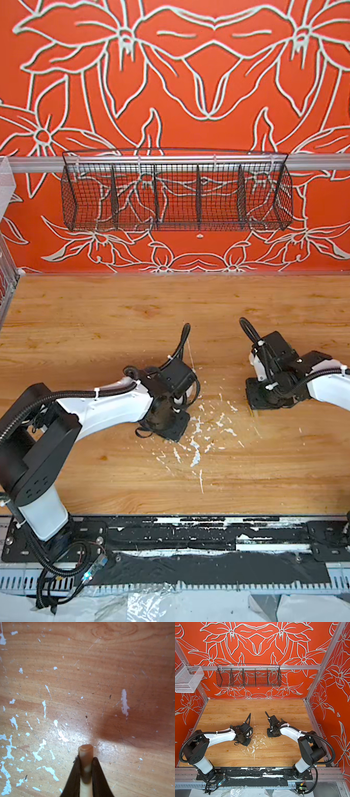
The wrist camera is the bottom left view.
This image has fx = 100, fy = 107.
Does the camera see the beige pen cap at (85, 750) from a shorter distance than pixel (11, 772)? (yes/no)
Yes
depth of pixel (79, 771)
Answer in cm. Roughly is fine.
8 cm
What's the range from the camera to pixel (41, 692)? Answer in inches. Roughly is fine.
5 in
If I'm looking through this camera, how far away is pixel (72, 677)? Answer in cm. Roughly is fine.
12 cm
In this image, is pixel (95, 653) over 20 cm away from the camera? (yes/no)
No
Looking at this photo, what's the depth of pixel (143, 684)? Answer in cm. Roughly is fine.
10 cm
